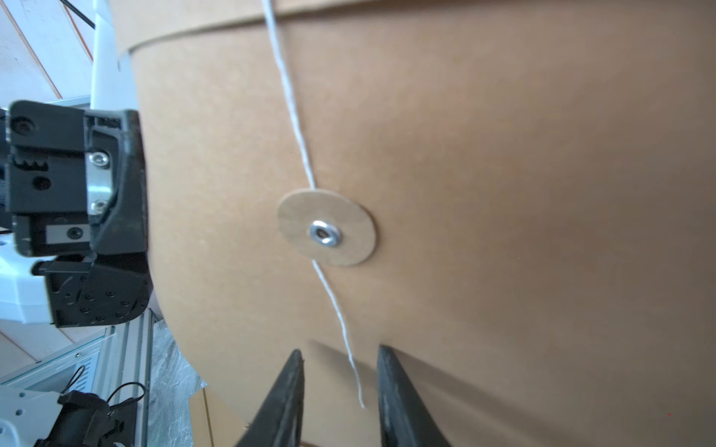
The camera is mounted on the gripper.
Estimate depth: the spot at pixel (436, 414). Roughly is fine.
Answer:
About 10 cm
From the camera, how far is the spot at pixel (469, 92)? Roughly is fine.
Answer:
About 5 cm
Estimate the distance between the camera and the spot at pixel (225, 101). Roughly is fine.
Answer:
About 7 cm
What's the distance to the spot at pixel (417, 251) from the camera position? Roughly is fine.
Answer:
About 7 cm
